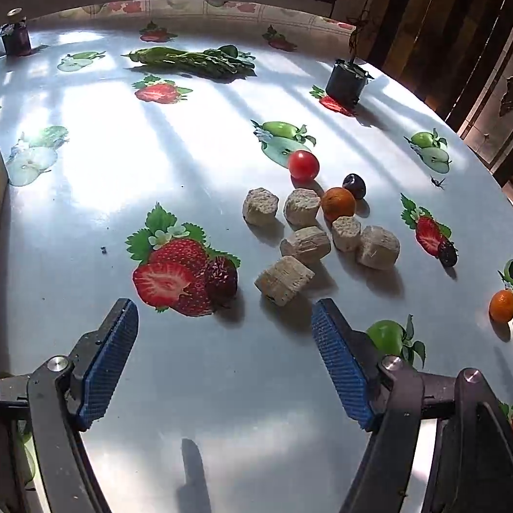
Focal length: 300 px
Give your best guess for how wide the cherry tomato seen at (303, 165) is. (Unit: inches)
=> The cherry tomato seen at (303, 165): about 1 in.
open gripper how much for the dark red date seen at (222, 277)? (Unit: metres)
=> Close to 0.02 m.
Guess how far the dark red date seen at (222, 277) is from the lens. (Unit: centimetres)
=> 18 cm from the camera.
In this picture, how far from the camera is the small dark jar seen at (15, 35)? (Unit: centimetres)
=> It's 37 cm away.
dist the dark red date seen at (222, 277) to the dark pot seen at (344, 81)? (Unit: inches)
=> Roughly 14 in in a straight line.
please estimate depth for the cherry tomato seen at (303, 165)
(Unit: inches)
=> It's 10 in away.
